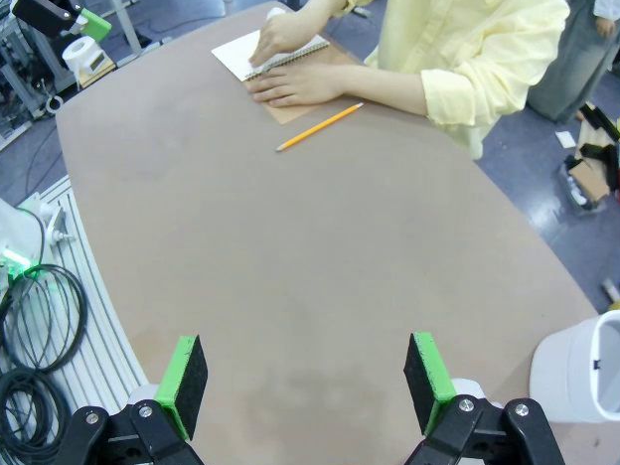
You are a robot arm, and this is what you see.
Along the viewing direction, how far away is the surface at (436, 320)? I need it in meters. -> 0.450 m.
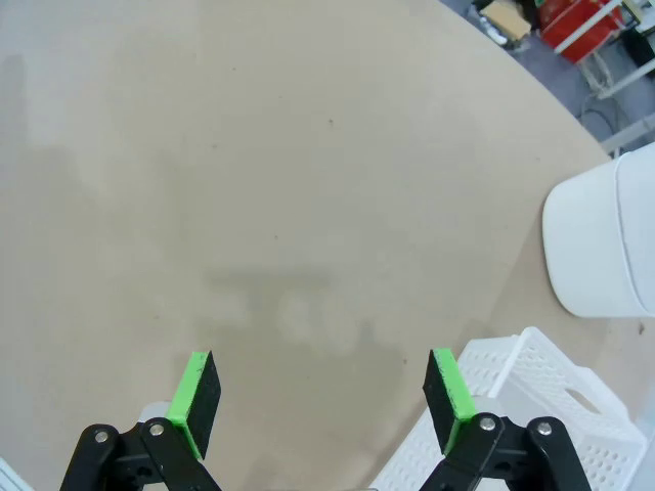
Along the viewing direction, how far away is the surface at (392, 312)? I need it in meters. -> 0.260 m.
